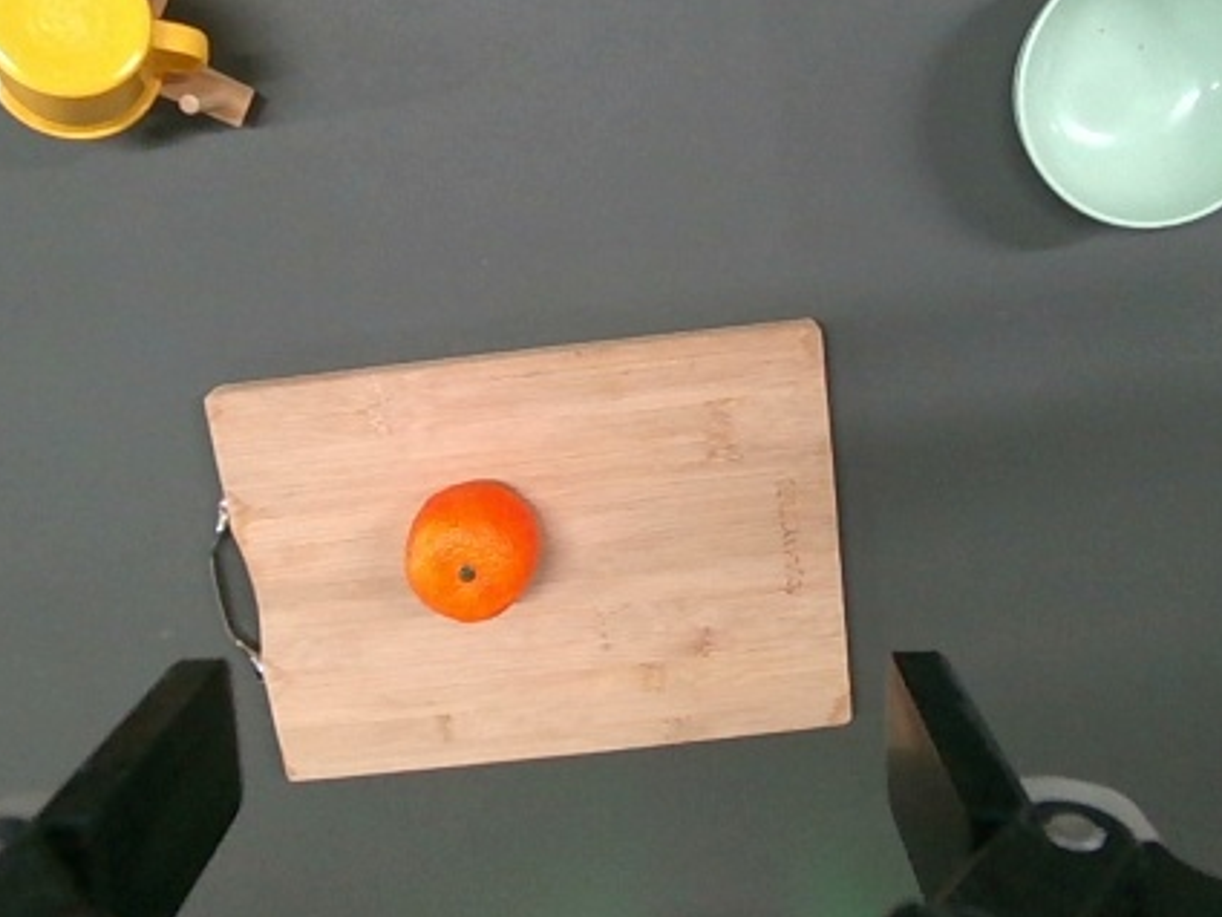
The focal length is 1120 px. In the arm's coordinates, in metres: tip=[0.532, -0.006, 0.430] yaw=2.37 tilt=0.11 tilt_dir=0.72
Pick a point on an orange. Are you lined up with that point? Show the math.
Orange: at (471, 552)
Spot straight below the gripper: (623, 265)
Error right in the image ≈ -0.077 m
Error up in the image ≈ -0.131 m
Image right, in the arm's axes = (cos(yaw), sin(yaw)) = (cos(2.37), sin(2.37)) = (-0.717, 0.697)
Image up, in the arm's axes = (-sin(yaw), cos(yaw)) = (-0.697, -0.717)
Move = error right × image right + error up × image up = -0.077 × (-0.717, 0.697) + (-0.131) × (-0.697, -0.717) = (0.147, 0.040) m
New position = tip + move = (0.532, -0.006) + (0.147, 0.040) = (0.679, 0.034) m
Distance to move = √(0.147² + 0.040²) = 0.152 m
Lined up (within 0.02 m)? 0.152 ≥ 0.02, so no
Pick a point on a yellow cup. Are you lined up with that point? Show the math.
Yellow cup: at (82, 50)
Spot straight below the gripper: (623, 265)
Error right in the image ≈ -0.220 m
Error up in the image ≈ 0.113 m
Image right, in the arm's axes = (cos(yaw), sin(yaw)) = (cos(2.37), sin(2.37)) = (-0.717, 0.697)
Image up, in the arm's axes = (-sin(yaw), cos(yaw)) = (-0.697, -0.717)
Move = error right × image right + error up × image up = -0.220 × (-0.717, 0.697) + 0.113 × (-0.697, -0.717) = (0.079, -0.234) m
New position = tip + move = (0.532, -0.006) + (0.079, -0.234) = (0.611, -0.240) m
Distance to move = √(0.079² + (-0.234)²) = 0.247 m
Lined up (within 0.02 m)? 0.247 ≥ 0.02, so no
